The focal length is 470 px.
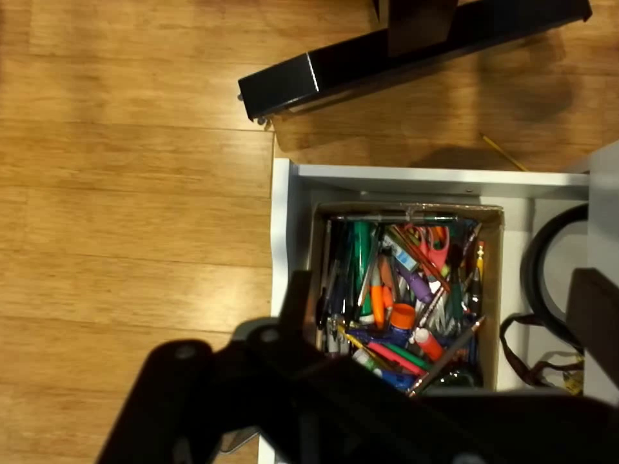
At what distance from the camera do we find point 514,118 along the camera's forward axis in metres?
0.90

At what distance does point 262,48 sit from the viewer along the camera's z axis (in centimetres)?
99.0

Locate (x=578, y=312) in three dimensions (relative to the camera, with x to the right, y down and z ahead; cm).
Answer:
(8.7, 2.6, 14.6)

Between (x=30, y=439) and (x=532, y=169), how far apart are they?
1170 millimetres

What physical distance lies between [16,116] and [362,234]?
2.929ft

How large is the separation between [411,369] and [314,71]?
1.725 feet

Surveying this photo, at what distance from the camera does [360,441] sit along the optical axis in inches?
3.15

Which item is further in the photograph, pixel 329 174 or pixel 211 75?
pixel 211 75

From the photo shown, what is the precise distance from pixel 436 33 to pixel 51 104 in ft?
2.66

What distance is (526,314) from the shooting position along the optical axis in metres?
0.56

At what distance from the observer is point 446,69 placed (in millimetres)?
926

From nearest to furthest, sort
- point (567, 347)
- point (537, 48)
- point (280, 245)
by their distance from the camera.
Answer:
point (280, 245)
point (567, 347)
point (537, 48)

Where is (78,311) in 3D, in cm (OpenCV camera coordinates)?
(-48.1, 16.7, 103.8)

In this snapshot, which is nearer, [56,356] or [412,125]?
[412,125]

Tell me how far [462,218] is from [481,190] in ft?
0.12

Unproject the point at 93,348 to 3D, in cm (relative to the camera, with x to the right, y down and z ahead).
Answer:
(-44.8, 24.5, 103.1)

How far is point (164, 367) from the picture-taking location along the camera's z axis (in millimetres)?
105

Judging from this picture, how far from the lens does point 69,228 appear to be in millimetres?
1046

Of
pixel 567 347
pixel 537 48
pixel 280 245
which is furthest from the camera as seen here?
pixel 537 48

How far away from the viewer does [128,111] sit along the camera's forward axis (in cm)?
103.1

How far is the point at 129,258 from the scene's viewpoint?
1.02m

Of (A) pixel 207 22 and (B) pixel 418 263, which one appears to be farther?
(A) pixel 207 22

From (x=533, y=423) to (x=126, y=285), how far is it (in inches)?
40.63
